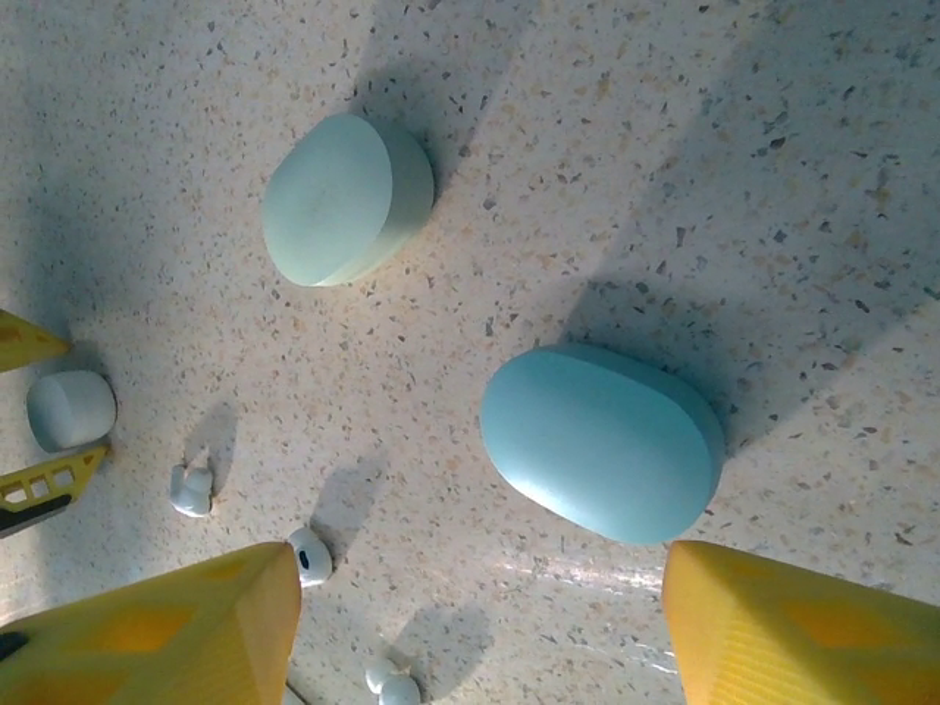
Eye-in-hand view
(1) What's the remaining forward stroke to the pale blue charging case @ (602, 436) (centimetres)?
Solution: 4.3 cm in the pointing direction.
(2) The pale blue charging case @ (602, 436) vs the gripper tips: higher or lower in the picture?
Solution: The pale blue charging case @ (602, 436) is higher in the picture.
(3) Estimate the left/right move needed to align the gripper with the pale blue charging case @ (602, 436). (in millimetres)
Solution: Roughly 29 mm to the right.
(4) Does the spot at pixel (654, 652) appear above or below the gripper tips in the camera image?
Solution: In the camera image, the spot at pixel (654, 652) is below the gripper tips.
